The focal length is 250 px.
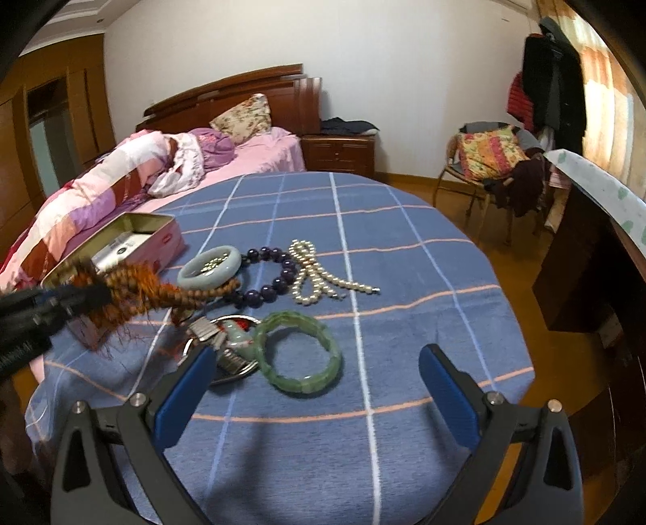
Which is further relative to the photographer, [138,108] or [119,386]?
[138,108]

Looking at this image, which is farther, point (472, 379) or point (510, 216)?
point (510, 216)

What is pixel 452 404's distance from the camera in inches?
2.84

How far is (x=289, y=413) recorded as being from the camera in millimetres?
141

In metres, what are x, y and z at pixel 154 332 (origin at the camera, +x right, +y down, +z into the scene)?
(-0.156, 0.054, 0.200)

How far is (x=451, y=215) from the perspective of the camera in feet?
5.018

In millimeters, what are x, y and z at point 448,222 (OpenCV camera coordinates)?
(183, -74, 299)

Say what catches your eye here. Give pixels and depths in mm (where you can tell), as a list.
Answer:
- round table [403, 322]: 189 mm
- metal watch [224, 351]: 164 mm
- pale jade bangle [210, 271]
- purple bead bracelet [270, 278]
- pearl necklace [323, 278]
- dark desk [598, 258]

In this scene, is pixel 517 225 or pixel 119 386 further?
pixel 517 225

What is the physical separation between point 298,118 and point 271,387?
1902 mm

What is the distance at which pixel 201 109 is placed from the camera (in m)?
1.640

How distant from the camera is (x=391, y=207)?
0.335 m

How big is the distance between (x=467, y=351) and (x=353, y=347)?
0.294 feet

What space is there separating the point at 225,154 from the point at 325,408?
4.559ft

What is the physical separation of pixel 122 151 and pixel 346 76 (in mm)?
1680

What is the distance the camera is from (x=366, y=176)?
5.419 feet

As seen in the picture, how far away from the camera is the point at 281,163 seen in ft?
4.371

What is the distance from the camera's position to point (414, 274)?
231 mm
